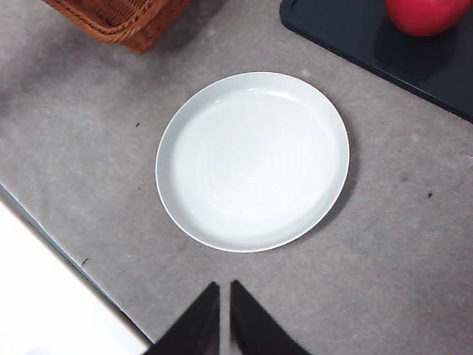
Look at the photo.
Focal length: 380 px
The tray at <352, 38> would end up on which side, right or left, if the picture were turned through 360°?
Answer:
right
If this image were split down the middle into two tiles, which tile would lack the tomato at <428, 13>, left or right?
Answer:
left
